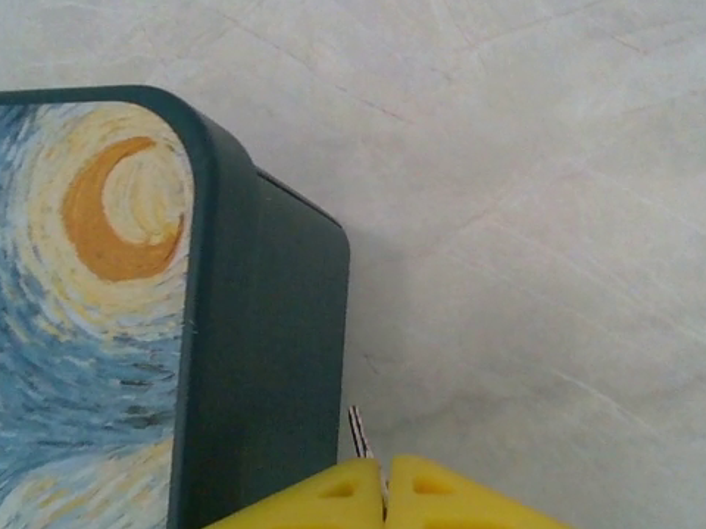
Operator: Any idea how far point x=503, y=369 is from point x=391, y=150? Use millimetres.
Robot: Around 62 millimetres
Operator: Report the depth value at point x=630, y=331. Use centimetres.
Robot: Around 13.0 centimetres
